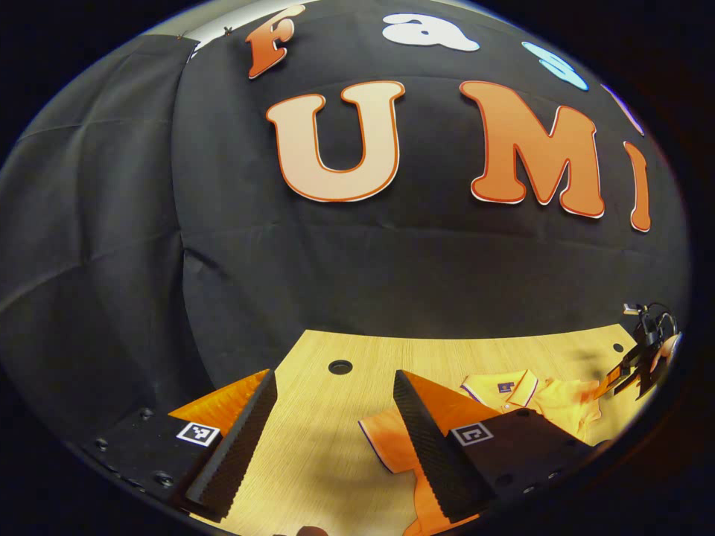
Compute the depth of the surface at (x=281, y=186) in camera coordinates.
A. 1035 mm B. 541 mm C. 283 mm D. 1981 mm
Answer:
B. 541 mm
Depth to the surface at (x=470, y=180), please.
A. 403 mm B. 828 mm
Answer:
A. 403 mm
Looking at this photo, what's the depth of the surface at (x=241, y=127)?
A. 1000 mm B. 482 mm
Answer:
B. 482 mm
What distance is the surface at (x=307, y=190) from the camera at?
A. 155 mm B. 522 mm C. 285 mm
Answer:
B. 522 mm
